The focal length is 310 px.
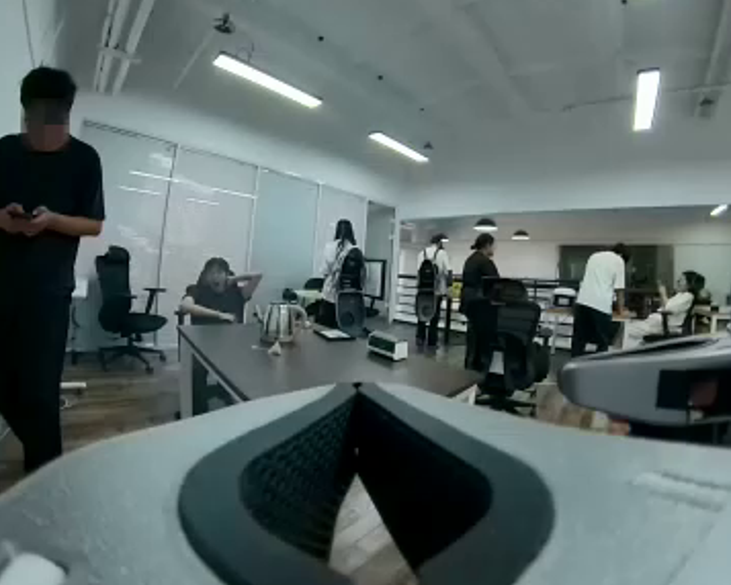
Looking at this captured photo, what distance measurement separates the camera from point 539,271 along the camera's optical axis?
493.1 cm

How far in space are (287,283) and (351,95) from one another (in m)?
2.943

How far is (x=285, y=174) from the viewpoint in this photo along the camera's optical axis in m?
4.188

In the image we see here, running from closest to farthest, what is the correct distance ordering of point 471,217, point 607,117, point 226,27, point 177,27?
point 226,27, point 177,27, point 607,117, point 471,217

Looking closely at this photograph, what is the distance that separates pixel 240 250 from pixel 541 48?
15.029ft

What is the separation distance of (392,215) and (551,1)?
4.534m

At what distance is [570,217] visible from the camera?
4.235m

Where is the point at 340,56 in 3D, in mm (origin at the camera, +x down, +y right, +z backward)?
(-3030, -318, -3248)

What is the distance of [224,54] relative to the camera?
2.049 meters

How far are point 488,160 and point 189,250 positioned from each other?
15.791ft

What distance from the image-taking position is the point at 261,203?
396.8 cm

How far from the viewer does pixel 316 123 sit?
4421 millimetres

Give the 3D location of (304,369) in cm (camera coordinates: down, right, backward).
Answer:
(28.8, -22.5, -114.2)

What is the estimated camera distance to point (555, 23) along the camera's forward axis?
7.298ft

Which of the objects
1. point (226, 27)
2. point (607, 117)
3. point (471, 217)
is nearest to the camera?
point (226, 27)

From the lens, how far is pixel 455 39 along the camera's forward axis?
280.8 centimetres

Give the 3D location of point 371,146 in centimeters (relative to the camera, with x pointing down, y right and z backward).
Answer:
(-276.9, 12.2, -540.8)

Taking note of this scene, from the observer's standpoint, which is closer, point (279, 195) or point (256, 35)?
point (256, 35)

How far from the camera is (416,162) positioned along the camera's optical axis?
18.650 feet

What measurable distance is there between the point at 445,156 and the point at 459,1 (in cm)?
313.3

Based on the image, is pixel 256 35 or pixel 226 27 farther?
pixel 256 35

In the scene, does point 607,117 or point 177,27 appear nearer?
point 177,27

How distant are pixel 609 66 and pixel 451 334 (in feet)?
15.161
